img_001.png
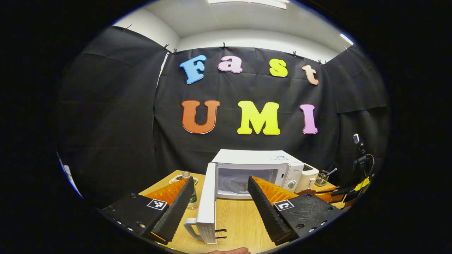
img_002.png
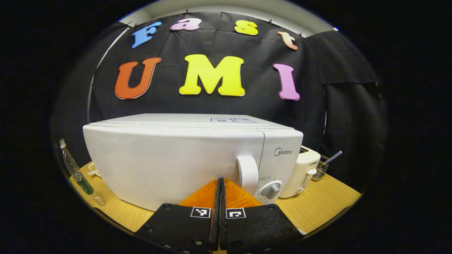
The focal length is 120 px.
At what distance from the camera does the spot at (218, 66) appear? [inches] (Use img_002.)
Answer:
20.5
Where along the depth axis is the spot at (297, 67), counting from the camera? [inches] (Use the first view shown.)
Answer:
31.2
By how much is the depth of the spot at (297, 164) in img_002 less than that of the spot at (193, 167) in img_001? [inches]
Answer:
23.6
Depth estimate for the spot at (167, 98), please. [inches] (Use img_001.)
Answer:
32.1
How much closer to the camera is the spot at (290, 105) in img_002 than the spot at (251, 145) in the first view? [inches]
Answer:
9.4
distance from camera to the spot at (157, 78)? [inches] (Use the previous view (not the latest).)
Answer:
30.2
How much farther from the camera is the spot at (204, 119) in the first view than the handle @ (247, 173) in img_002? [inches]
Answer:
28.3
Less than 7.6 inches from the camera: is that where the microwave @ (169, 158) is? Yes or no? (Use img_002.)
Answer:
yes
